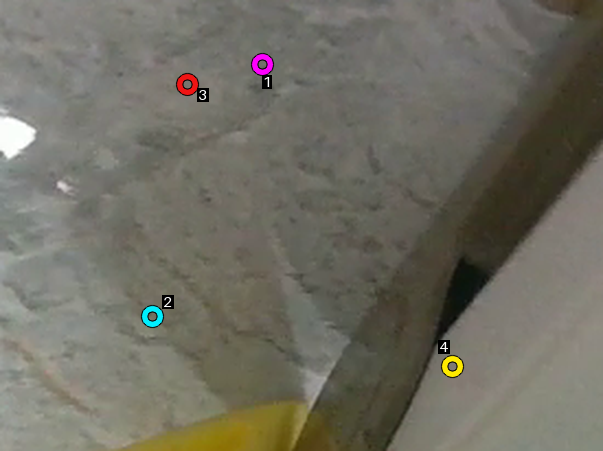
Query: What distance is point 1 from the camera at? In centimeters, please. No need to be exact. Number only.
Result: 8
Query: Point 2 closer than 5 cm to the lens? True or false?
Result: False
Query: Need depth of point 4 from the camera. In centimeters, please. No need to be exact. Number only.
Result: 6
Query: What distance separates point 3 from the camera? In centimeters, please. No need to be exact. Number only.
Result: 8
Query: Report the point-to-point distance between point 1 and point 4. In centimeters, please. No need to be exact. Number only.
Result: 3
